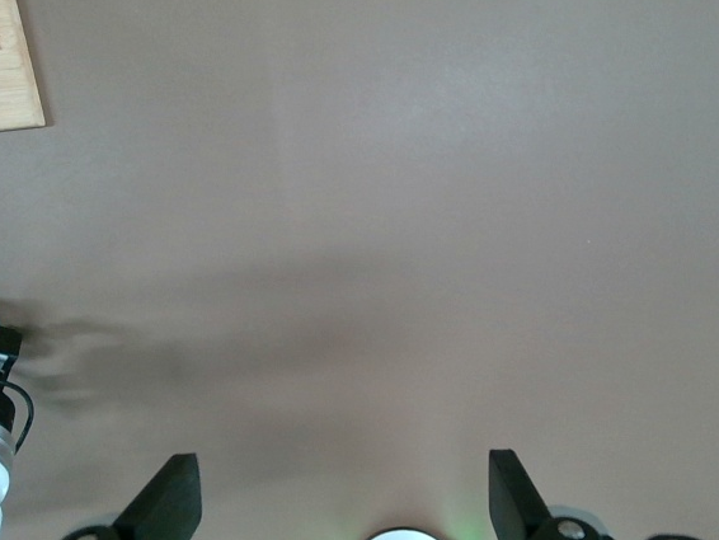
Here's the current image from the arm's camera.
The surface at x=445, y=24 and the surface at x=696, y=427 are 616 mm apart.
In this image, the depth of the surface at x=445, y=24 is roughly 561 mm.
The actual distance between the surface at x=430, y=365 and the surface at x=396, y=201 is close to 219 mm.
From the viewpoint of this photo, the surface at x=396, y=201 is 604 mm away.
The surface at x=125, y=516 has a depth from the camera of 117 mm.
